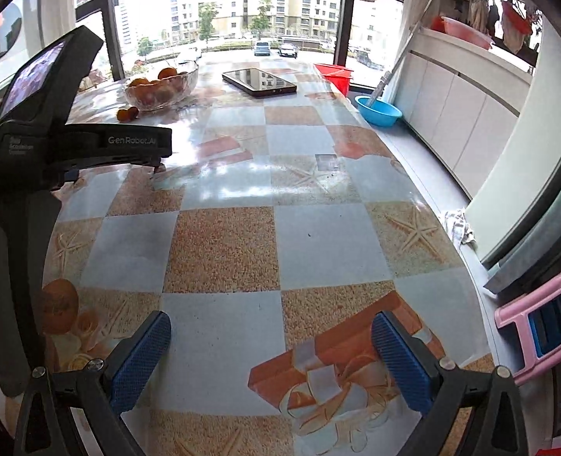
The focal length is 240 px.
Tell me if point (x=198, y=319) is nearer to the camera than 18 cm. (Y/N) Y
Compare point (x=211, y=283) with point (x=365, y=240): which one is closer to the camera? Point (x=211, y=283).
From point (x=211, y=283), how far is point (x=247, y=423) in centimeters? ~7.6 cm
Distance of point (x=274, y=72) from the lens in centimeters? 41.7 cm or so.
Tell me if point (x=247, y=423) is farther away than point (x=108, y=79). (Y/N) N
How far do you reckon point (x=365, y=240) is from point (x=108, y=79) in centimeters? Around 203.3 cm.
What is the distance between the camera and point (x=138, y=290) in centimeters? Roughly 11.8 cm from the viewpoint.
